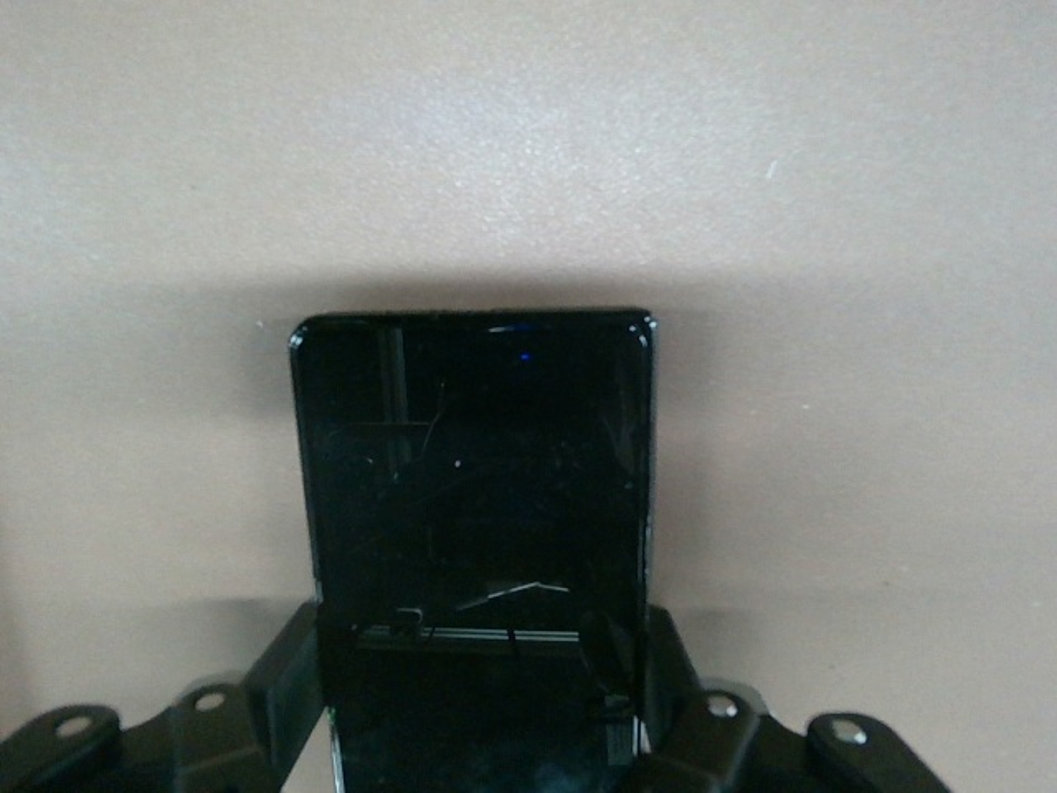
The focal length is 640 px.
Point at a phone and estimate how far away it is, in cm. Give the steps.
Position in the image: (479, 445)
Endpoints: (314, 555), (648, 549)
Size in the image = √((648 − 314)² + (555 − 549)²) = 334 px
Physical size ≈ 7.0 cm
Depth = focal length × physical size ÷ size in the image = 640 × 7.0 ÷ 334 = 13.4 cm
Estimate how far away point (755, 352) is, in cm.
13.7
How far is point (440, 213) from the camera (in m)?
0.132
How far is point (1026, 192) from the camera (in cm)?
12.9
